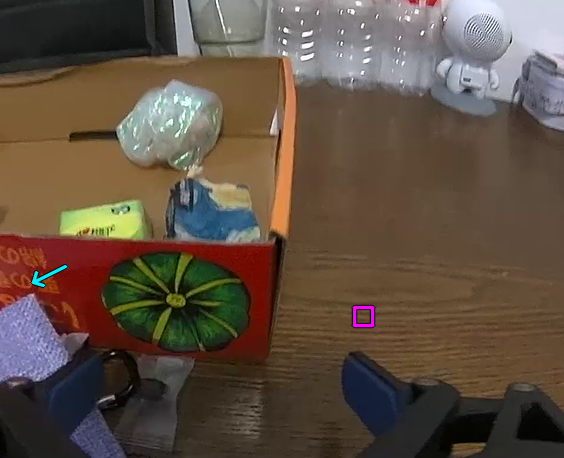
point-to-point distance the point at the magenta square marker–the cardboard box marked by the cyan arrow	0.16 m
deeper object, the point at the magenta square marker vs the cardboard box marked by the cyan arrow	the point at the magenta square marker
